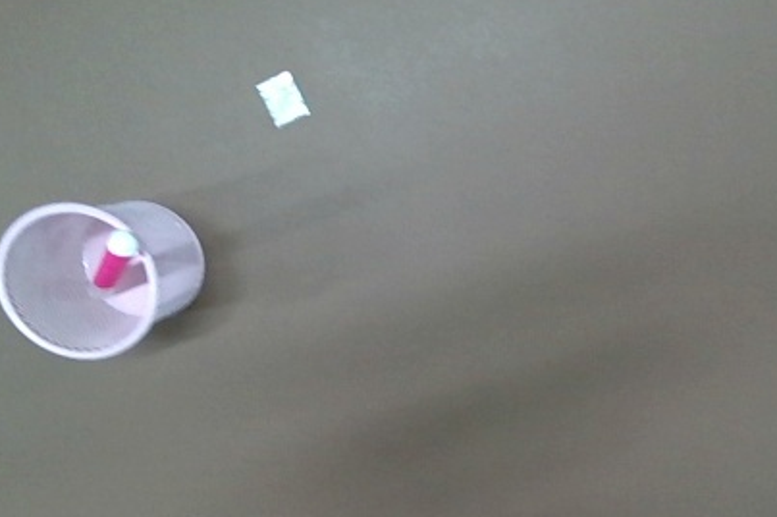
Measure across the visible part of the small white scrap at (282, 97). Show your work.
True size ~ 3.2 cm
Opposite edges: (272, 76), (294, 121)
Size in pixels = sqrt((294 - 272)**2 + (121 - 76)**2) = 50 px
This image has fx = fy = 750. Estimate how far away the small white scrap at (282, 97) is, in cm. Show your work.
Depth = focal length * true size / size in pixels = 750 * 3.2 / 50 = 48.0 cm
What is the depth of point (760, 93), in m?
0.518
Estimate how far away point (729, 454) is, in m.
0.589
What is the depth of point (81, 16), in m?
0.474
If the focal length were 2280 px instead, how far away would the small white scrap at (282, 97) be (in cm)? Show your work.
Depth = focal length * true size / size in pixels = 2280 * 3.2 / 50 = 145.9 cm
